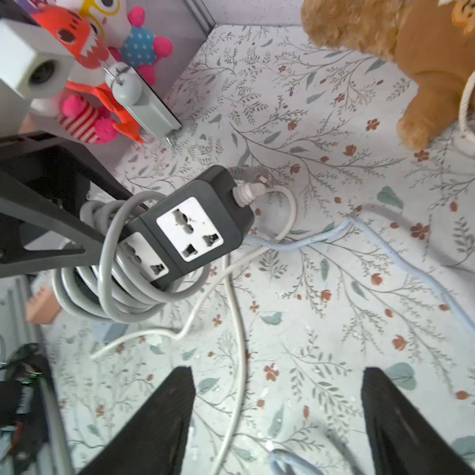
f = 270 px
| claw tip to the black plastic power strip at pixel (187,229) distance | 11.3 cm |
